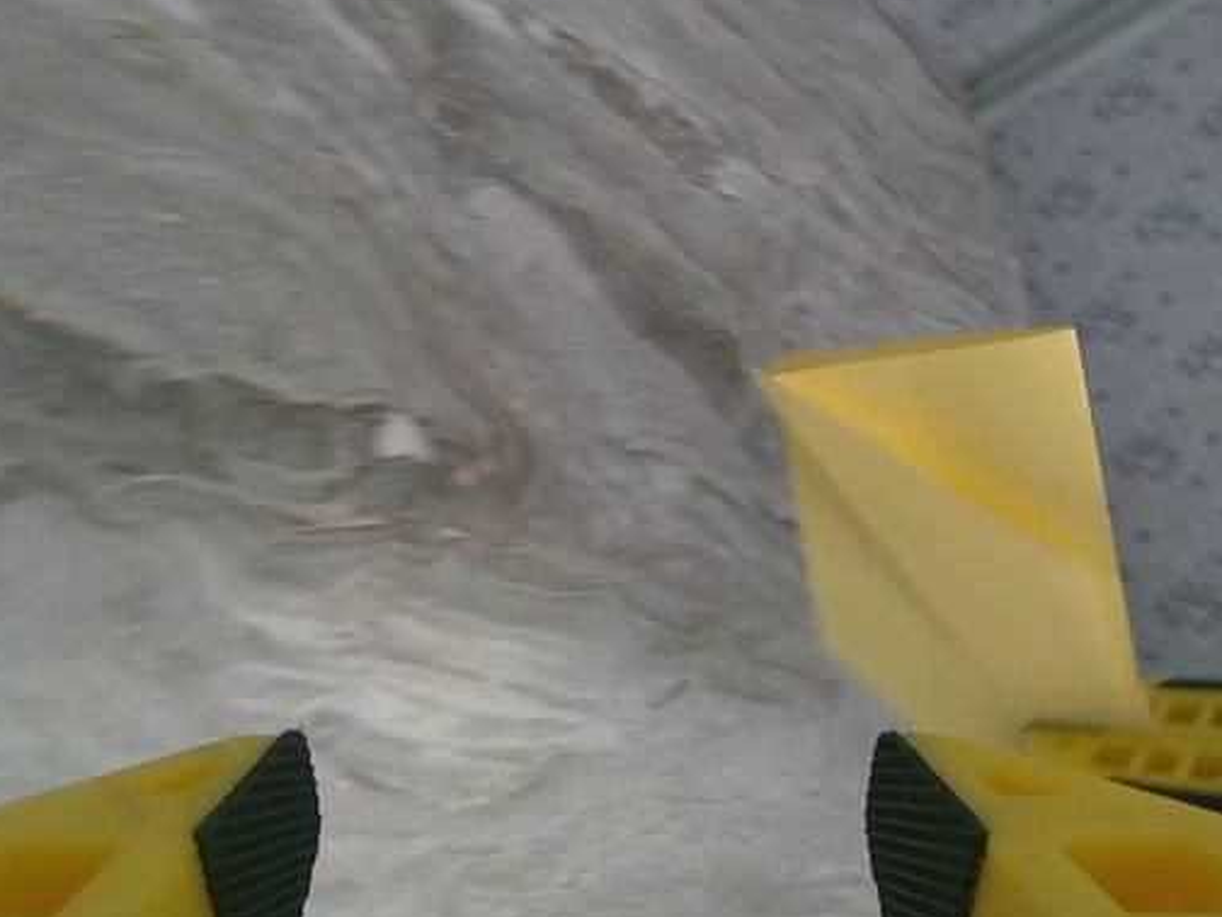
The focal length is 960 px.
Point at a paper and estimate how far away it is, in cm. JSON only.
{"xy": [941, 457], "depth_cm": 25.3}
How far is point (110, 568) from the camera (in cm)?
26.2
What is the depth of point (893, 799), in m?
0.09
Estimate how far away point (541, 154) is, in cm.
43.2
